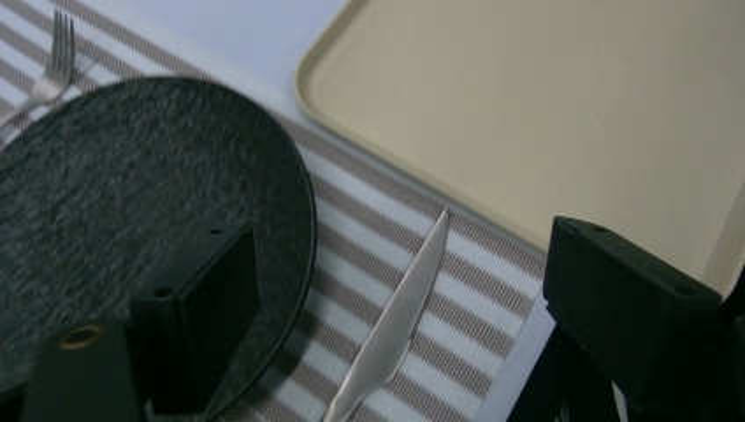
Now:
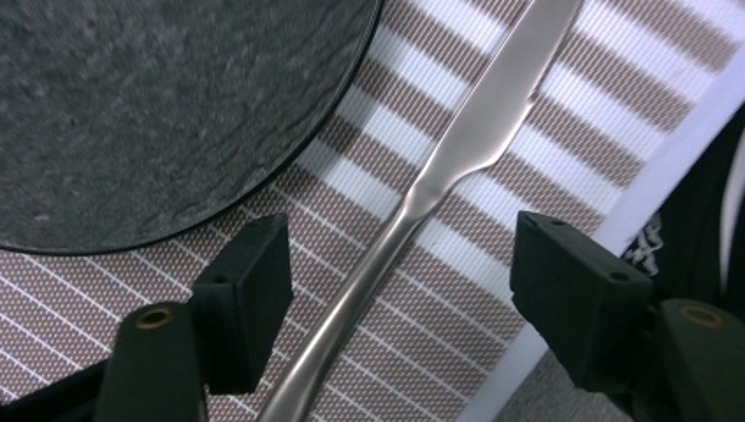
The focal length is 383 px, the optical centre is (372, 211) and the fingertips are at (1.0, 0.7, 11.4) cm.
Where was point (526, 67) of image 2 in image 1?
[405, 316]
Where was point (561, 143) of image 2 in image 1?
[434, 366]
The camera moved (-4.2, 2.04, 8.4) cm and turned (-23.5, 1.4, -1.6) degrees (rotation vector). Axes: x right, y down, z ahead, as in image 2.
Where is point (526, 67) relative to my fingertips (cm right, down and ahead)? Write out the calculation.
Match in image 1: (405, 316)
Lens distortion: small
Without the rotation = (405, 316) rotated by (23.5, -1.4, 1.6) degrees = (394, 157)
Shift in x = 394 - 526 = -132 px
Pixels from centre = 394 - 372 = 22 px
Depth = (focal length · move right - pixels from centre · move ahead) / shift = (383 · (-4.2) - 22 · 8.4) / (-132) = (-1608.6 - 184.8) / (-132) = -1793.4 / (-132) = 13.6 cm
Right of the camera = (x - centre x) · depth / focal length = (526 - 372) · 13.6 / 383 = 5.5 cm
Down from the camera = (y - centre y) · depth / focal length = (67 - 211) · 13.6 / 383 = -5.1 cm
From the fingertips = (right, down, depth) - fingertips = (5.5, -5.1, 13.6) - (1.0, 0.7, 11.4) = (4.5, -5.8, 2.2) cm
Would closing now pinch that exact spot? no
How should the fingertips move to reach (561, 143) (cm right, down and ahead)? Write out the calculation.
Match in image 1: (434, 366)
Lens distortion: small
Without the rotation = (434, 366) rotated by (23.5, -1.4, 1.6) degrees = (418, 202)
Shift in x = 418 - 561 = -143 px
Pixels from centre = 418 - 372 = 46 px
Depth = (focal length · move right - pixels from centre · move ahead) / shift = (383 · (-4.2) - 46 · 8.4) / (-143) = (-1608.6 - 386.4) / (-143) = -1995 / (-143) = 14.0 cm
Right of the camera = (x - centre x) · depth / focal length = (561 - 372) · 14.0 / 383 = 6.9 cm
Down from the camera = (y - centre y) · depth / focal length = (143 - 211) · 14.0 / 383 = -2.5 cm
From the fingertips = (right, down, depth) - fingertips = (6.9, -2.5, 14.0) - (1.0, 0.7, 11.4) = (5.9, -3.2, 2.6) cm
Would closing now pinch that exact spot? no
